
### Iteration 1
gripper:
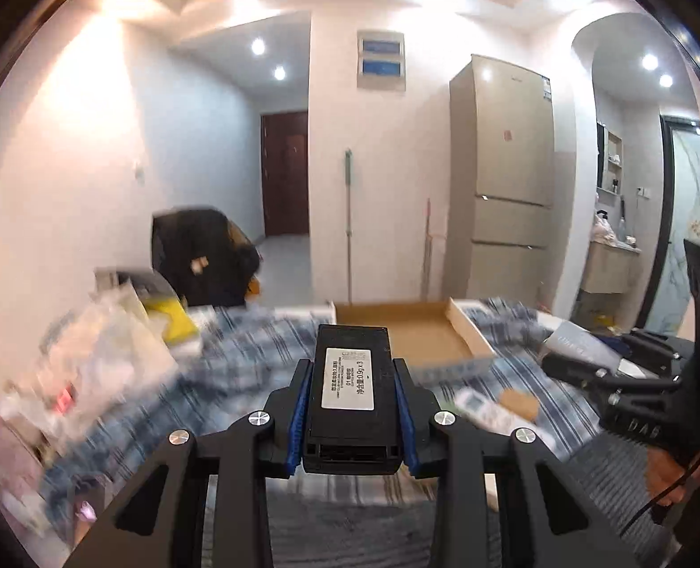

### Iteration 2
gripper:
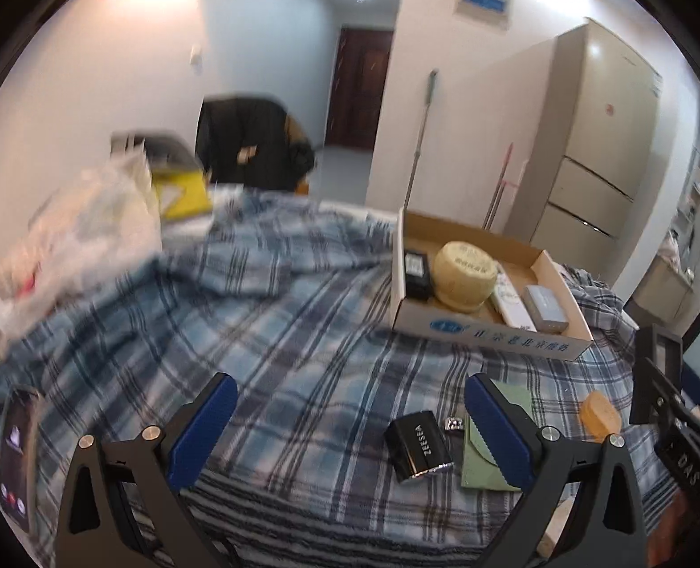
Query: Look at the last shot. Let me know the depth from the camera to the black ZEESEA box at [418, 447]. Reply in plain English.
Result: 0.13 m, roughly.
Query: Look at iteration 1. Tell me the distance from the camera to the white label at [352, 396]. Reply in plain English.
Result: Close to 0.09 m.
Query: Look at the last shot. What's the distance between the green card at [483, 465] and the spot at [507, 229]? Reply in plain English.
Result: Around 1.69 m, point to point.
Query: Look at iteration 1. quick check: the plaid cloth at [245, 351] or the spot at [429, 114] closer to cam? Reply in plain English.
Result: Pretty sure it's the plaid cloth at [245, 351].
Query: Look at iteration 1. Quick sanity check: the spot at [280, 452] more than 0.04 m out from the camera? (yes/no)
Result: Yes
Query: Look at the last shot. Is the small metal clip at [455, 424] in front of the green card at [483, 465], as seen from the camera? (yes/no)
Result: No
